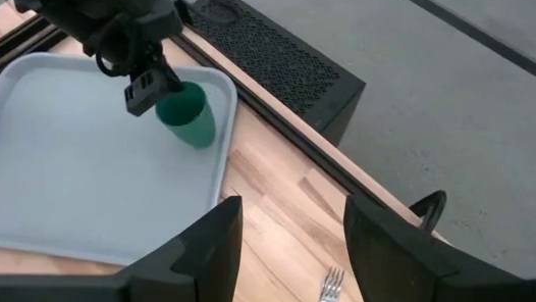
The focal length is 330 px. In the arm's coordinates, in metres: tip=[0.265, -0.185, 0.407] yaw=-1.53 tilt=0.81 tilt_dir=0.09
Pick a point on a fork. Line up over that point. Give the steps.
Fork: pixel (332, 285)
Where the gripper would land: (282, 287)
Offset right in the image ≈ 0.074 m
Offset up in the image ≈ 0.004 m
Image right, in the arm's axes = (cos(yaw), sin(yaw)) = (cos(-1.53), sin(-1.53)) = (0.041, -0.999)
Image up, in the arm's axes = (-sin(yaw), cos(yaw)) = (0.999, 0.041)
Move = offset right × image right + offset up × image up = 0.074 × (0.041, -0.999) + 0.004 × (0.999, 0.041) = (0.007, -0.074) m
New position = tip + move = (0.265, -0.185) + (0.007, -0.074) = (0.272, -0.259) m
Length of the move = √(0.007² + (-0.074)²) = 0.074 m
Lined up before the move (within 0.02 m)? 0.074 ≥ 0.02, so no
